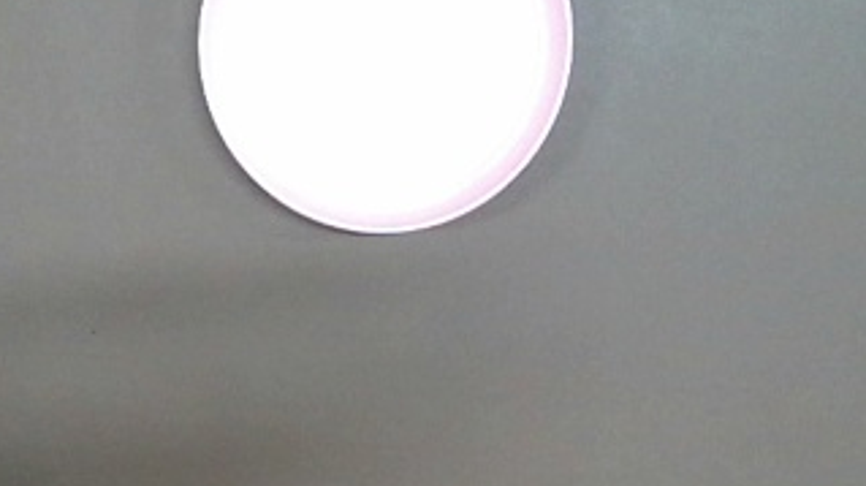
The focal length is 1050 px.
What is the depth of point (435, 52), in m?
0.566
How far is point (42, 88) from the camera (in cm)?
59.1
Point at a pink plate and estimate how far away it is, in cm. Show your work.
Location: (386, 9)
Edge pixels: (199, 40), (571, 40)
Apparent size = 571 - 199 = 372 px
True size: about 19.7 cm
Depth = focal length * true size / apparent size = 1050 * 19.7 / 372 = 55.6 cm
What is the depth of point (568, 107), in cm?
57.7
